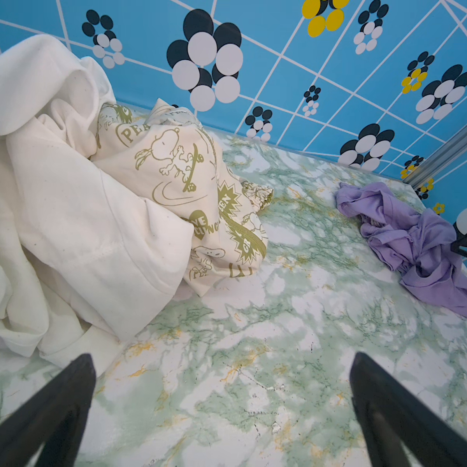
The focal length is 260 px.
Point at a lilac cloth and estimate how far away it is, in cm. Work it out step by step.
Position in the image: (408, 237)
Opposite edges: (387, 265), (442, 218)
Span in pixels = √((442 - 387)² + (265 - 218)²) = 72 px
Real span ≈ 16.1 cm
Depth = focal length · real span / span in pixels = 260 · 16.1 / 72 = 58.1 cm
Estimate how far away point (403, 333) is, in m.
0.454
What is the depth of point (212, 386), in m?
0.300
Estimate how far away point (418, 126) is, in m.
0.700
